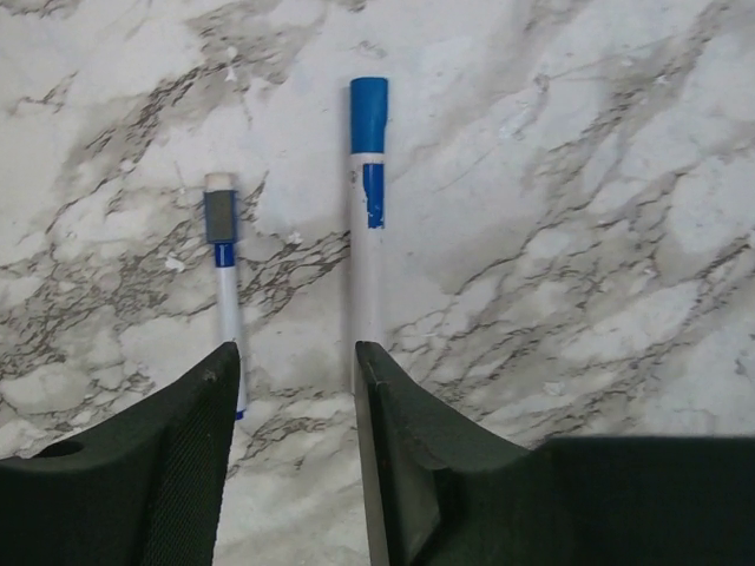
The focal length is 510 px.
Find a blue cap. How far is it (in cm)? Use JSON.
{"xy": [367, 93], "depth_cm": 21.4}
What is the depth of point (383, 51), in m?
0.222
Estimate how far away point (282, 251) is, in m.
0.232
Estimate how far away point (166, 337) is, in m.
0.234
